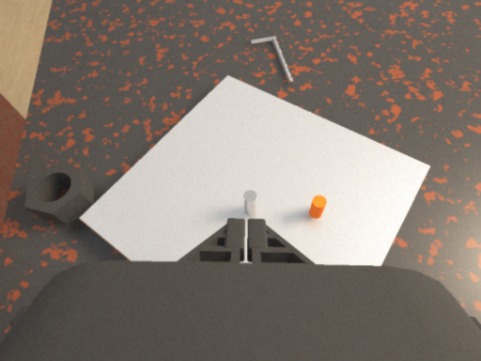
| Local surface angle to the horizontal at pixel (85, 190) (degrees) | 90 deg |
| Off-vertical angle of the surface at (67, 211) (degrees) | 0 deg |
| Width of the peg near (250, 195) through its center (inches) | 0.3 inches |
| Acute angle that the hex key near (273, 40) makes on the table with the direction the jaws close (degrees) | 78 deg |
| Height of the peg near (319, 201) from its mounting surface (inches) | 0.5 inches |
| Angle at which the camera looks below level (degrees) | 59 deg |
